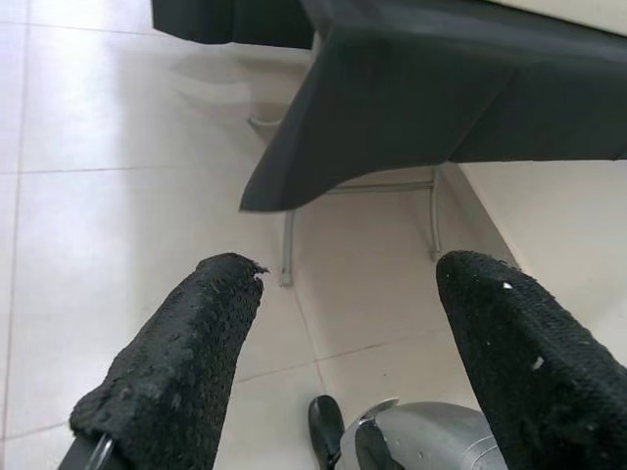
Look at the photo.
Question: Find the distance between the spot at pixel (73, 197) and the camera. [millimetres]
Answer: 848 millimetres.

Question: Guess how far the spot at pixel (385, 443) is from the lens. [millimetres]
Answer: 391 millimetres.

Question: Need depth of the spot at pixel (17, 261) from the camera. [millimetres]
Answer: 757 millimetres.

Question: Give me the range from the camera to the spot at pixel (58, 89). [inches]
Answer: 37.7 inches.

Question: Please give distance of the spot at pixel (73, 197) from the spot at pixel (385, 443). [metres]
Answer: 0.800 metres.

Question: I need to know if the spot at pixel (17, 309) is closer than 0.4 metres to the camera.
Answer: No.

